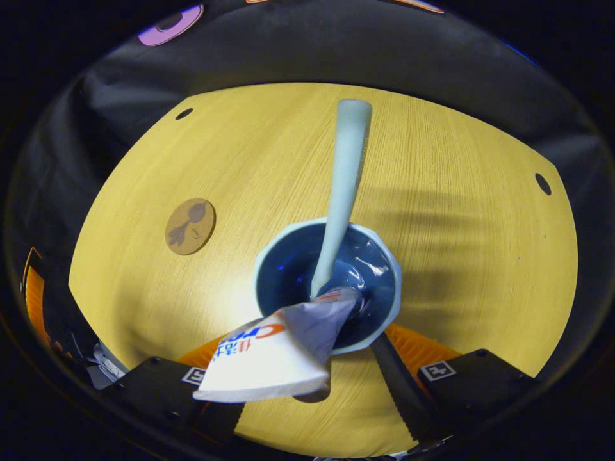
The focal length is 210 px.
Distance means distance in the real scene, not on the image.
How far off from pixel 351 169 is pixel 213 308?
0.700 feet

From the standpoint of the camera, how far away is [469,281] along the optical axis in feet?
0.56

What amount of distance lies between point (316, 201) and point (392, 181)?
9.9cm

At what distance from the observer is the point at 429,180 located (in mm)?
228

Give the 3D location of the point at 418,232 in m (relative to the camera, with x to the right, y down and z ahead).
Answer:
(0.121, 0.001, 0.205)

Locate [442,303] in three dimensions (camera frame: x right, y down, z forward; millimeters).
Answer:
(141, 86, 170)

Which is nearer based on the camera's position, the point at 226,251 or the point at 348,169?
the point at 348,169

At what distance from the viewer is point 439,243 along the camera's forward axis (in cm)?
19.6

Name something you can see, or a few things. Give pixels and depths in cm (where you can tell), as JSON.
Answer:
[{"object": "light-blue cup", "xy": [382, 308]}, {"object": "coaster", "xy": [190, 226], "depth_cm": 24.2}, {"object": "wooden desk", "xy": [468, 257], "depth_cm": 18.3}, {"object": "white toothpaste tube", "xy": [264, 362]}, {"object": "pale toothbrush", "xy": [346, 172], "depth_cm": 8.1}]

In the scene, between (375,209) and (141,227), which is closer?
(375,209)

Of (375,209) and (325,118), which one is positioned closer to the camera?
(375,209)

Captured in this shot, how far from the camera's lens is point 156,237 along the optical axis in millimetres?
248

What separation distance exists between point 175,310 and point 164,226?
13.7cm

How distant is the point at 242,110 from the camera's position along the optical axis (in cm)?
34.6

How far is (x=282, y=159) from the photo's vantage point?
0.27 metres

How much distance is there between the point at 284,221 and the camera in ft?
0.75

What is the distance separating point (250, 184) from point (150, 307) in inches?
9.58

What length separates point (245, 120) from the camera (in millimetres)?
326
